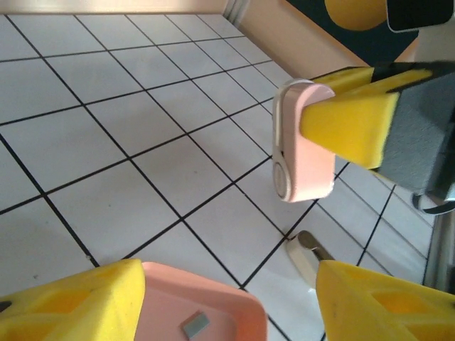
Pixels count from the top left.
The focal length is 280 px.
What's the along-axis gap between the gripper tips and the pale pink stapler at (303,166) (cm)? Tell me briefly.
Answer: Still 6.1 cm.
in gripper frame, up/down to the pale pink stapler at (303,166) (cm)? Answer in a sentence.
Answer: Moving 1.1 cm up aligns it.
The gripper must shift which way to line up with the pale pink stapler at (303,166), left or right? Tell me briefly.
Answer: From what I can see, right.
